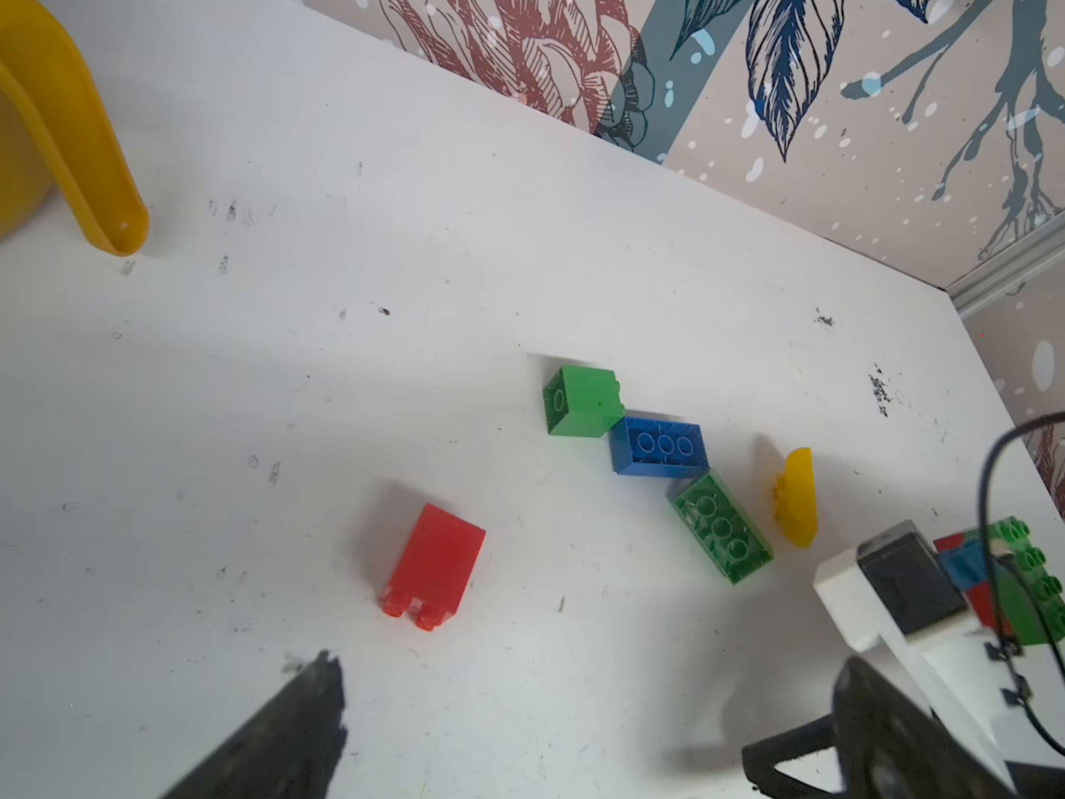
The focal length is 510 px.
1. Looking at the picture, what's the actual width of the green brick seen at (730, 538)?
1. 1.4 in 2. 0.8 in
1
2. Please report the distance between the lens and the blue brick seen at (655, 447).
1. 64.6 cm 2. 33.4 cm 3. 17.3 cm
2
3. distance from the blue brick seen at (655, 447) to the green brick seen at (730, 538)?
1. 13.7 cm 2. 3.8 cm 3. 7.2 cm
3
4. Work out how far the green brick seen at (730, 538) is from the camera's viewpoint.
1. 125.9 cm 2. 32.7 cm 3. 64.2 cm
2
